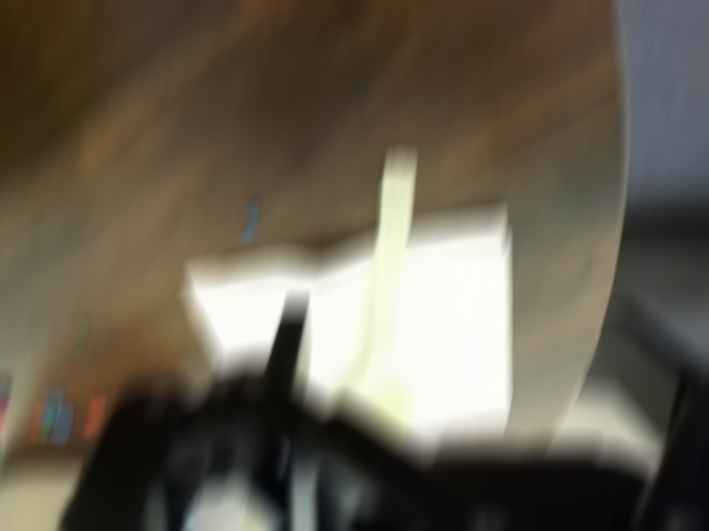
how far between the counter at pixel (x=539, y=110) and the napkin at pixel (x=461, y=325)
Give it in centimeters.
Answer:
9.2 cm
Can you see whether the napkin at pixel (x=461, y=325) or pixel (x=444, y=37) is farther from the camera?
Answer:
the napkin at pixel (x=461, y=325)
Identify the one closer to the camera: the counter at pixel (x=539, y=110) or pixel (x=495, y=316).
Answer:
the counter at pixel (x=539, y=110)
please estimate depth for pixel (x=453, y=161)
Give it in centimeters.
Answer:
18.0 cm
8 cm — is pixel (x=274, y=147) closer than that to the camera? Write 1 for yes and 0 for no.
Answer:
0
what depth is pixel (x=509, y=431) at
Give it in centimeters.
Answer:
28.4 cm
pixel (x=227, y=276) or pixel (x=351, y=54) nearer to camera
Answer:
pixel (x=351, y=54)
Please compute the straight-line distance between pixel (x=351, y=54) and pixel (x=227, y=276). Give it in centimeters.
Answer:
9.5 cm
